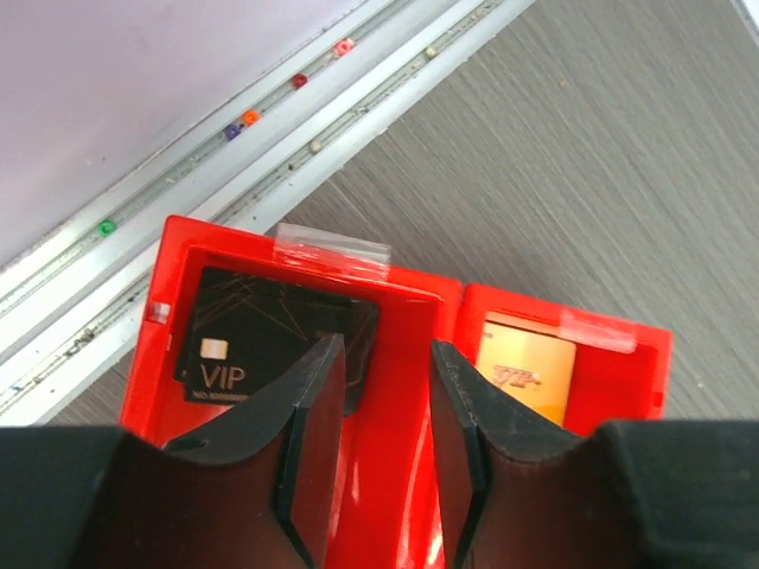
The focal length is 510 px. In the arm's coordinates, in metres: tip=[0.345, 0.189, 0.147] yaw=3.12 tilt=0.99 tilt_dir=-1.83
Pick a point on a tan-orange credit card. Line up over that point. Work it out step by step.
Tan-orange credit card: at (524, 358)
Going straight down, the gripper lands at: (301, 338)
Gap right in the picture ~ 0.121 m
Gap up in the picture ~ -0.011 m
Picture right, in the arm's axes = (cos(yaw), sin(yaw)) = (cos(3.12), sin(3.12)) = (-1.000, 0.022)
Picture up, in the arm's axes = (-sin(yaw), cos(yaw)) = (-0.022, -1.000)
Move = gap right * picture right + gap up * picture up = 0.121 * (-1.000, 0.022) + (-0.011) * (-0.022, -1.000) = (-0.121, 0.014) m
New position = tip + move = (0.345, 0.189) + (-0.121, 0.014) = (0.224, 0.203) m
Length of the move = sqrt((-0.121)**2 + 0.014**2) = 0.122 m
Lined up already (within 0.02 m)? 0.122 >= 0.02, so no
